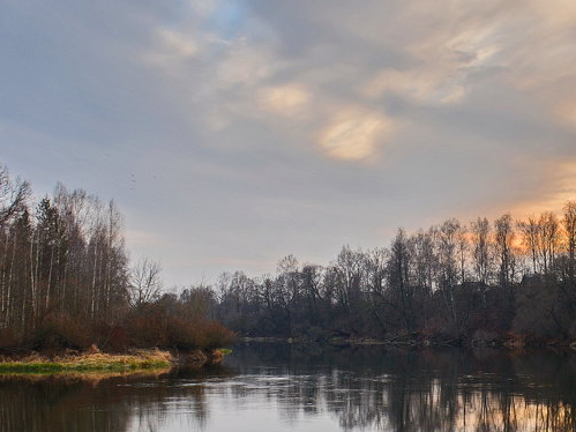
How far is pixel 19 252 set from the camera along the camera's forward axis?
5423 centimetres

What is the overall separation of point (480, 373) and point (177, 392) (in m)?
18.7

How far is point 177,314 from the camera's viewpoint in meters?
58.6

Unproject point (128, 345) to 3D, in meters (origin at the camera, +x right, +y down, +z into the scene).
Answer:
(-10.33, 8.88, 47.74)

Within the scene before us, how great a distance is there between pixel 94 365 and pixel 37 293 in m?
14.3

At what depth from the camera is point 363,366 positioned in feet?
167

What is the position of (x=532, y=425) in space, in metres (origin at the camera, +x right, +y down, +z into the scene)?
(7.53, 6.46, 19.74)

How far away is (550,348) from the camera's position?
64.3m

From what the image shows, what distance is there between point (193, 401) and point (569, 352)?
42.1 metres

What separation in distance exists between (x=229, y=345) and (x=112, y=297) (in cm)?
1088

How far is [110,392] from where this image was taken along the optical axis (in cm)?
3007

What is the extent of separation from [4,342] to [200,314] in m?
22.0

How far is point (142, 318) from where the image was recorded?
169 feet

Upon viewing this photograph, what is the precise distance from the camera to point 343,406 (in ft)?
85.1

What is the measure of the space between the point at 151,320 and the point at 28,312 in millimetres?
7832

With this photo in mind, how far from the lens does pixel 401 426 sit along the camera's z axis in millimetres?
20504

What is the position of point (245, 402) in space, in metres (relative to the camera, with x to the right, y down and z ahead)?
(-1.59, 7.49, 27.41)

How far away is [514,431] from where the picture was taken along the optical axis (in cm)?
1884
